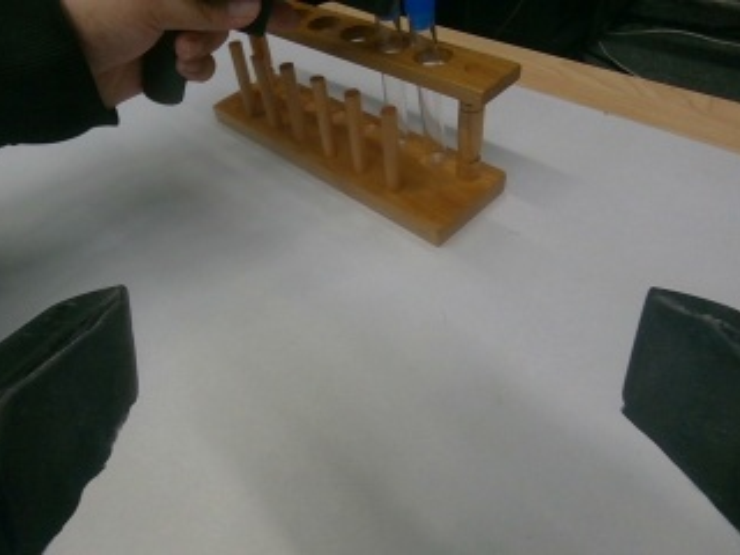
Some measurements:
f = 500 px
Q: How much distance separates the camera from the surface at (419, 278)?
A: 29.1 centimeters
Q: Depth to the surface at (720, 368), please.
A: 7.4 centimeters
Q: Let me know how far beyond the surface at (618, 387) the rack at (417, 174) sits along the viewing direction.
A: 9.0 centimeters
